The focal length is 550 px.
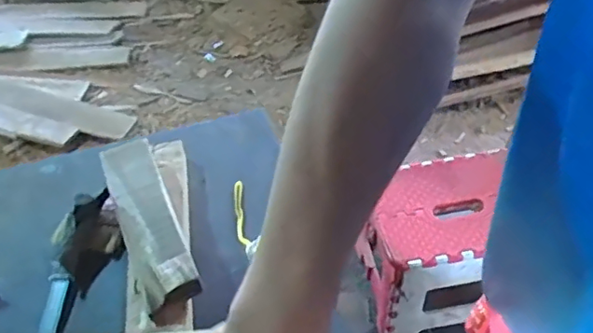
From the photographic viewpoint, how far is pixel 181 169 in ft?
2.52

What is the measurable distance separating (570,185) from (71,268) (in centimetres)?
58.1

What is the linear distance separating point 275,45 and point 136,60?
23.46 inches

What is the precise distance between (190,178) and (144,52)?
1.74 meters

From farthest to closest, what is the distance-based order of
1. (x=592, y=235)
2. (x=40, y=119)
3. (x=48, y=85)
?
(x=48, y=85) → (x=40, y=119) → (x=592, y=235)

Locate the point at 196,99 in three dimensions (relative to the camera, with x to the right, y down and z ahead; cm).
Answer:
(-39.1, -26.2, 215.7)

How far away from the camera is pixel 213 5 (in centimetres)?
256.6

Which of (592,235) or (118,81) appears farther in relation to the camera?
(118,81)

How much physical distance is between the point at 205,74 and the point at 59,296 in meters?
1.67

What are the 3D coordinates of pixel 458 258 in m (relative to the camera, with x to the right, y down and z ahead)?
(0.236, 0.135, 0.807)

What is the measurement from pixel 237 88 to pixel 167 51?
0.42 metres

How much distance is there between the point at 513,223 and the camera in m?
0.35

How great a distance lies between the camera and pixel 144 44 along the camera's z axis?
2.43m

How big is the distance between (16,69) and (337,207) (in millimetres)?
2380

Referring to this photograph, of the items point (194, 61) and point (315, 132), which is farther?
point (194, 61)

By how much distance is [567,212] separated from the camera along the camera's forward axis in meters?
0.29

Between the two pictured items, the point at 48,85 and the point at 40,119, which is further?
the point at 48,85

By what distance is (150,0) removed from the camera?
2581mm

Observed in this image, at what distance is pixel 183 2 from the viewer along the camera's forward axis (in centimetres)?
259.8

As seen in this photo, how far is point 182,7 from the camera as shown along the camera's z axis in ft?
8.43

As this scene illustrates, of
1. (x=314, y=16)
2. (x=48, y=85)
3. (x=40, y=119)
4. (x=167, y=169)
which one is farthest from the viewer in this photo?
(x=314, y=16)

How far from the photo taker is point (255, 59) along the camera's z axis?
2.29 m

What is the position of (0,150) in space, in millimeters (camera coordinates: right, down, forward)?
(-1069, -57, 1998)
